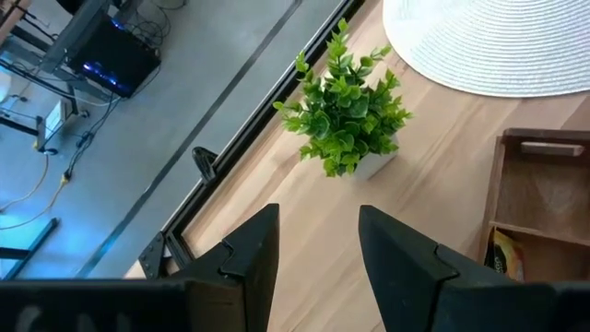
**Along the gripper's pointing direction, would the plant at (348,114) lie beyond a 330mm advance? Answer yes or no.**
No.

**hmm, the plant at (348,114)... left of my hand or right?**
right

